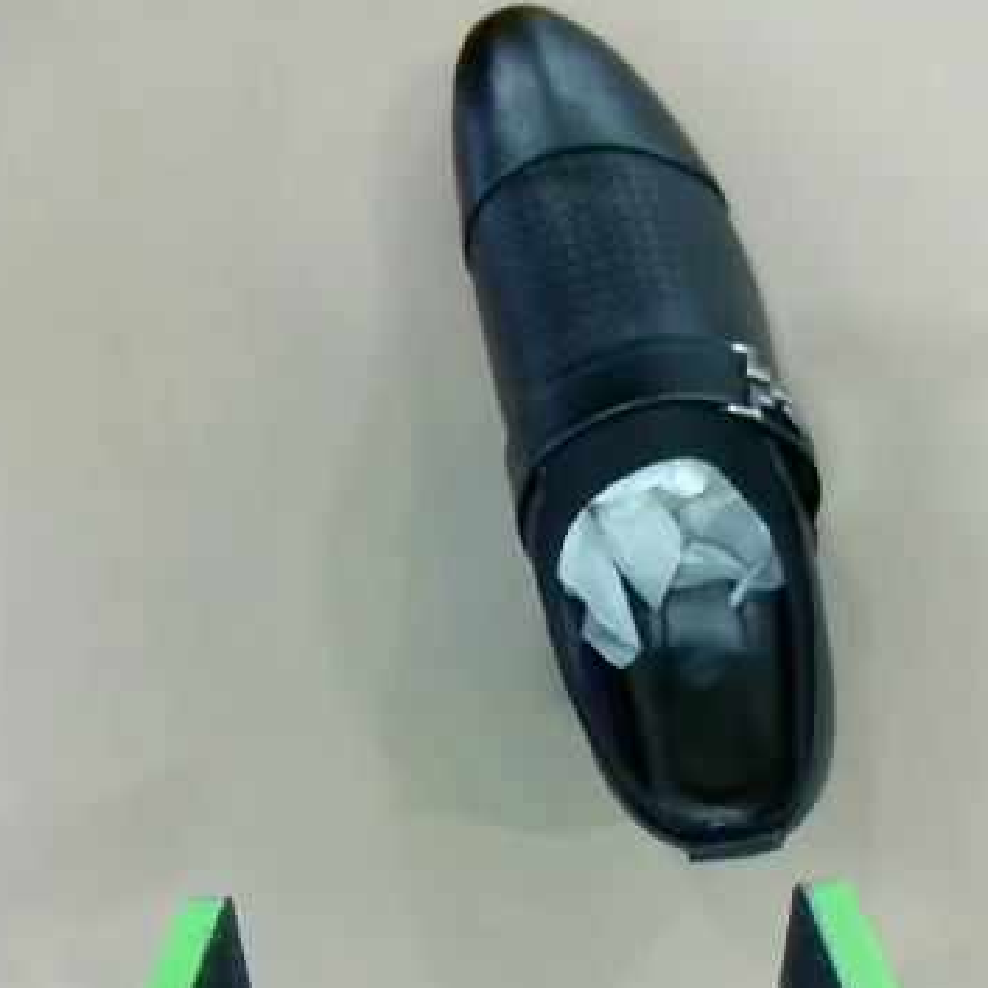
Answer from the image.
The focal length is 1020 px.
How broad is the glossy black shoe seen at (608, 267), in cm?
around 7.5 centimeters
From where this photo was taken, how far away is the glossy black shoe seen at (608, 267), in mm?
around 268 millimeters
